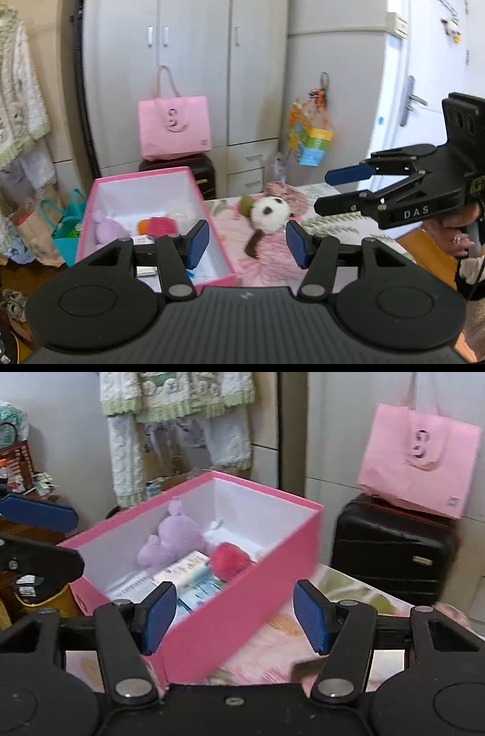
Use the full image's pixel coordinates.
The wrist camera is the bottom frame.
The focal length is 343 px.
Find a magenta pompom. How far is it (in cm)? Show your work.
Position in the image: (231, 561)
Opposite edges: (213, 571), (242, 549)
Apparent size = sqrt((242 - 213)^2 + (571 - 549)^2) = 36 px
Actual size ≈ 4.7 cm
Depth = focal length * actual size / apparent size = 343 * 4.7 / 36 = 44.8 cm
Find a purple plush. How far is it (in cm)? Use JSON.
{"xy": [173, 537], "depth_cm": 48.2}
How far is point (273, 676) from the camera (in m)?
0.339
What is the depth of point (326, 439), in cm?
109.2
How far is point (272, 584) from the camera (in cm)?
38.9
